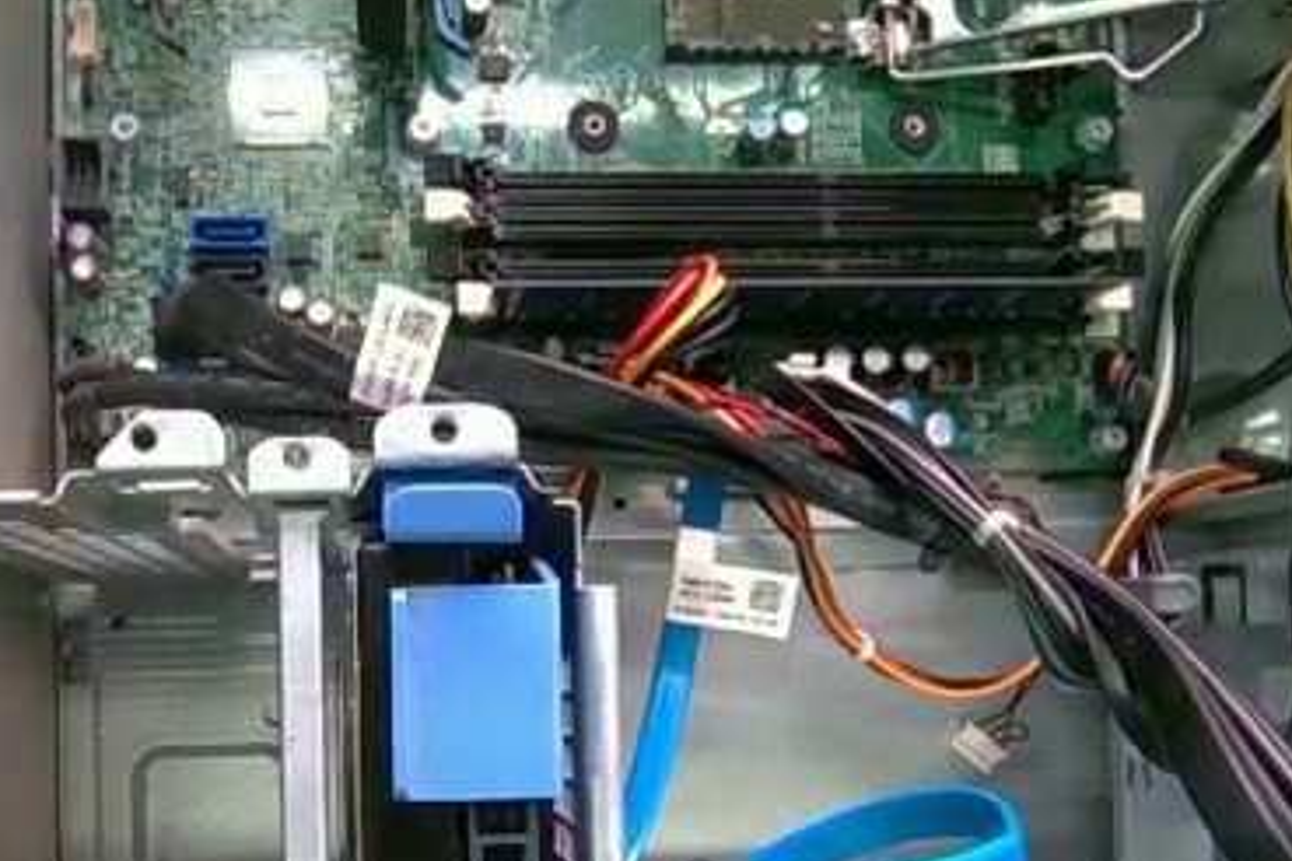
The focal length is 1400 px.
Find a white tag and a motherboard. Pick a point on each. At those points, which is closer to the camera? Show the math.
White tag: at (404, 341), depth ~ 23.5 cm
Motherboard: at (495, 43), depth ~ 31.4 cm
Comparison: 23.5 < 31.4
Answer: white tag
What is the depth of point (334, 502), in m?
0.172
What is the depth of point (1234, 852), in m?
0.212
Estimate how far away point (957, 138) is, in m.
0.320
